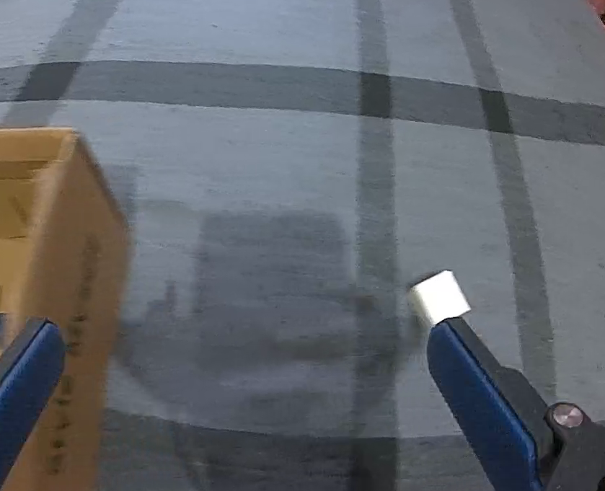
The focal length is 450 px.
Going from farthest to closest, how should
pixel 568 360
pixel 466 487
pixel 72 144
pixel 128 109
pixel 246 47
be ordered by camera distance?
pixel 246 47 → pixel 128 109 → pixel 568 360 → pixel 466 487 → pixel 72 144

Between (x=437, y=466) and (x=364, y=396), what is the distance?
64 mm

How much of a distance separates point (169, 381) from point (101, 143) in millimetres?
198

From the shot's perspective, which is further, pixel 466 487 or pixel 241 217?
pixel 241 217

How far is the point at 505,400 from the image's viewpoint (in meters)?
0.081

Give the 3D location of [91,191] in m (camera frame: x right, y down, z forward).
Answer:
(-0.111, -0.027, 0.214)

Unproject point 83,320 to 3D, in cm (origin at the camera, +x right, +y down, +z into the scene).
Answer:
(-11.2, 4.2, 20.9)

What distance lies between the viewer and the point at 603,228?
1.025ft

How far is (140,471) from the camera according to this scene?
0.222m

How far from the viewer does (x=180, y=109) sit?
345mm

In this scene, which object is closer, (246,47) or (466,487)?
(466,487)

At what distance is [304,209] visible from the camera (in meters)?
0.309

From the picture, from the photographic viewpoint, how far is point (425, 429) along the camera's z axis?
24.4 cm

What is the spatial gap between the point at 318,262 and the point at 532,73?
315 millimetres

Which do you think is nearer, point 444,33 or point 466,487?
point 466,487

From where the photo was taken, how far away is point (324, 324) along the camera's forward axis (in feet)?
0.897

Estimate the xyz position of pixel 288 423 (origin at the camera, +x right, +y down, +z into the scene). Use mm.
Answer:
(-6, 104, 244)

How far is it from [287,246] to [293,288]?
0.101 ft

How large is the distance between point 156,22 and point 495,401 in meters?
0.451

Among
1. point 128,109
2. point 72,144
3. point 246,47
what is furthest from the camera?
point 246,47

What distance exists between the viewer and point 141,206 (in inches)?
11.87

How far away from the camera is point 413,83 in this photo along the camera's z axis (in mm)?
374

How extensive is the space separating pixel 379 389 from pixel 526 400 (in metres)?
0.184
